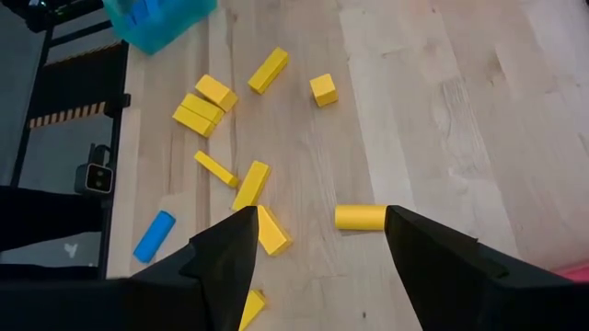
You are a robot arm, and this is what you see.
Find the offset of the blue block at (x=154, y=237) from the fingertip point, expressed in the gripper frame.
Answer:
Left by 22 cm, then down by 20 cm, then forward by 28 cm.
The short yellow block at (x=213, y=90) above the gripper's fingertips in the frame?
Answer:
Yes.
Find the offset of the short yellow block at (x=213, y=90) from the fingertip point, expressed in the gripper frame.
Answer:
Left by 14 cm, then up by 0 cm, then forward by 38 cm.
